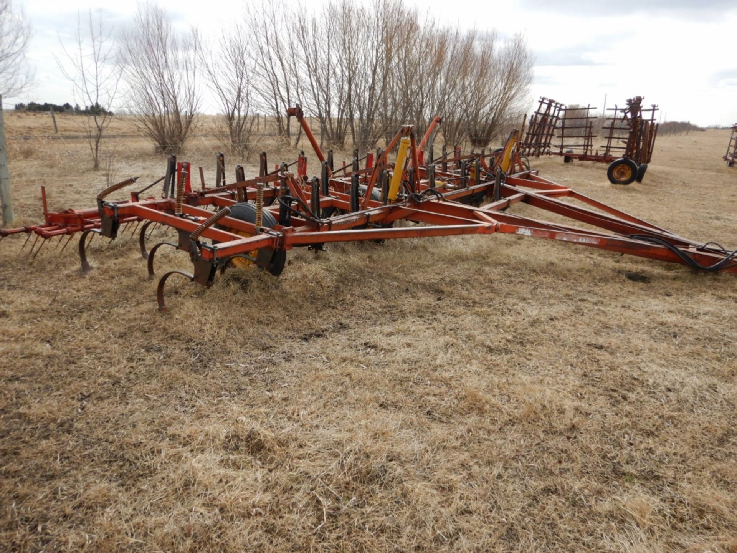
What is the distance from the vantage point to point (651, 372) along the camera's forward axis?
2781mm

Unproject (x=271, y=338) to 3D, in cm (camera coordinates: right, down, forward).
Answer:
(-65, 41, 313)

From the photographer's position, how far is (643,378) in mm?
2723

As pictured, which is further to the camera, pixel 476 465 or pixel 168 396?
pixel 168 396

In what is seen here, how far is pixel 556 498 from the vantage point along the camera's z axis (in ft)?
6.20

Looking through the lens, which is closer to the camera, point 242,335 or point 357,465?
point 357,465

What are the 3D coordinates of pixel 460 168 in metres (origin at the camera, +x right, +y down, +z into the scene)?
(1.31, -1.54, 6.66)

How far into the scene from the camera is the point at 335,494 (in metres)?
1.87

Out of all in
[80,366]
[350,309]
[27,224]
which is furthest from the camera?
[27,224]

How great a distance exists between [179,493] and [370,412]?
0.93 meters

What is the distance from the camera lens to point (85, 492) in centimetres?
183

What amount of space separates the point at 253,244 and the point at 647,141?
39.2ft

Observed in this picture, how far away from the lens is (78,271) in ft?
13.5

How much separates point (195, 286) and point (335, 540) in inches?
102

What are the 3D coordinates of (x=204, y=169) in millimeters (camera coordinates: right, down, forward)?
(-3857, -2498, 10961)

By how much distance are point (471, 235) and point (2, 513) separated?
5184 millimetres

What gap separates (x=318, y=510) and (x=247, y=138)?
12.8 metres

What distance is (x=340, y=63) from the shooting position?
13016mm

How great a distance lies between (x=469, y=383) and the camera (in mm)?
2607

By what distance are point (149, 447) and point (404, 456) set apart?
44.7 inches

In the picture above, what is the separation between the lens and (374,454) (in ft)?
6.79

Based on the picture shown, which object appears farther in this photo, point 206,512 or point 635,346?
point 635,346

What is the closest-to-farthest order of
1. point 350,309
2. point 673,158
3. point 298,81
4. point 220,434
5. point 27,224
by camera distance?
1. point 220,434
2. point 350,309
3. point 27,224
4. point 298,81
5. point 673,158
